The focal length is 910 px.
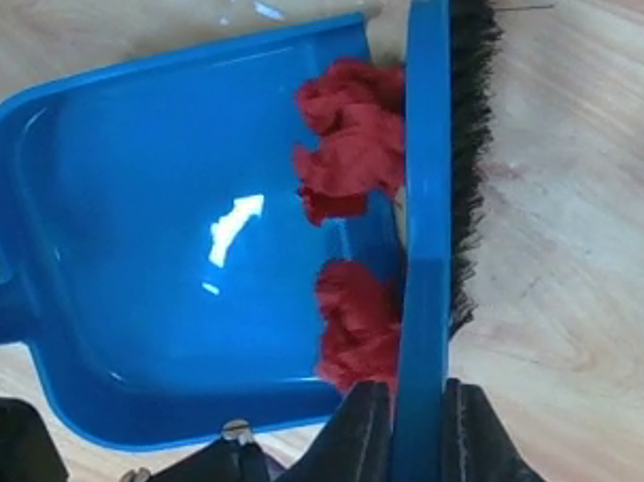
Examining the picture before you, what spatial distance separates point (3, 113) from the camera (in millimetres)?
265

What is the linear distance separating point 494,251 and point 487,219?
11 mm

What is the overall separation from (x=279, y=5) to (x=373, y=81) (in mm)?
36

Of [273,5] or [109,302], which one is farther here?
[109,302]

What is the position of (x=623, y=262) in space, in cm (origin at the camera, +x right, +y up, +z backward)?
(8.8, -0.6, -25.7)

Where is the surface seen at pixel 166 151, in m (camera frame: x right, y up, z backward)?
(-0.044, 0.026, -0.273)

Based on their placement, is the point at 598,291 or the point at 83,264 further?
the point at 83,264

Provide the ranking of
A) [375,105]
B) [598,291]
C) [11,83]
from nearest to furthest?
[375,105] → [598,291] → [11,83]

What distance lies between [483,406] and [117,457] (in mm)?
251

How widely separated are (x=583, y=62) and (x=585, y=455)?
0.433 ft

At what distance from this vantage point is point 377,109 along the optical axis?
0.766 ft

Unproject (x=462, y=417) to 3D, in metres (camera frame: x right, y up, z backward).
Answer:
(0.019, -0.024, -0.119)

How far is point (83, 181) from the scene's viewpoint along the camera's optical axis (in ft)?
0.924

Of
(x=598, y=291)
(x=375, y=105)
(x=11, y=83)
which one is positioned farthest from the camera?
(x=11, y=83)

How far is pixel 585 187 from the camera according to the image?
25.1 centimetres

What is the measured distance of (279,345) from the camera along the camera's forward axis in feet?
0.960

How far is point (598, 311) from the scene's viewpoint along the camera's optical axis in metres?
0.267

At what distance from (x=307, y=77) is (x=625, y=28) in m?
0.086

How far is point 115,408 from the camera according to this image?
30.2cm

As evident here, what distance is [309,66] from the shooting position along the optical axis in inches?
10.03

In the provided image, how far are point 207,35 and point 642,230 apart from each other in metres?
0.134

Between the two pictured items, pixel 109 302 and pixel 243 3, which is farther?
pixel 109 302

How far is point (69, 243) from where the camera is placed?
289 millimetres
